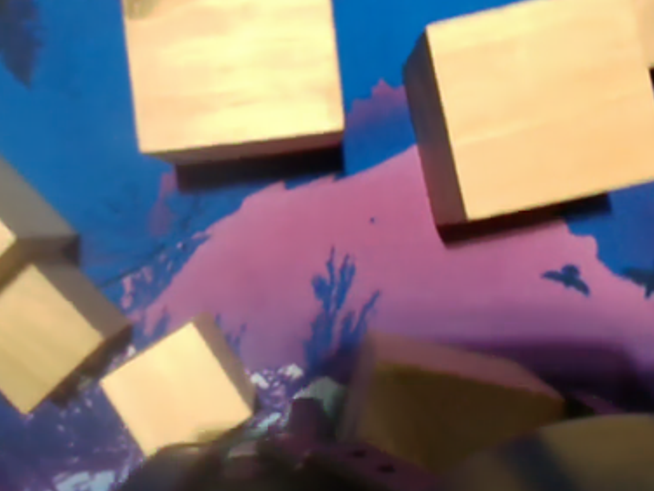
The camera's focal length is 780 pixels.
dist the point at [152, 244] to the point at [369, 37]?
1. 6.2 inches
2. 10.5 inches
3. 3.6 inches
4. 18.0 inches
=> 3
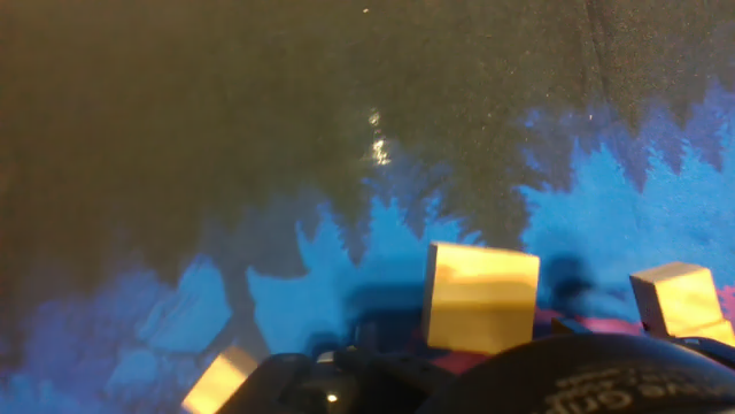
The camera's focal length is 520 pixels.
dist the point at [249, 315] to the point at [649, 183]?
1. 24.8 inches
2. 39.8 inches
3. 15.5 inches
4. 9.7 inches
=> 4
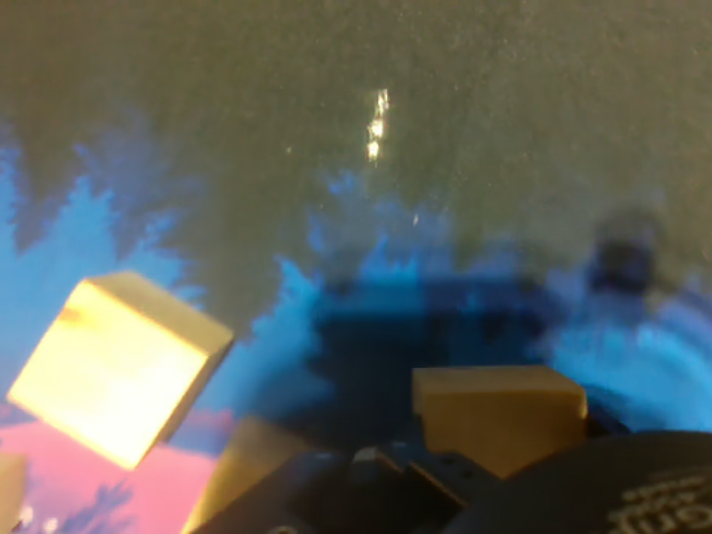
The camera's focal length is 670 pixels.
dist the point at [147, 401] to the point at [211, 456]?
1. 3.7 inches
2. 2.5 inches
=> 2
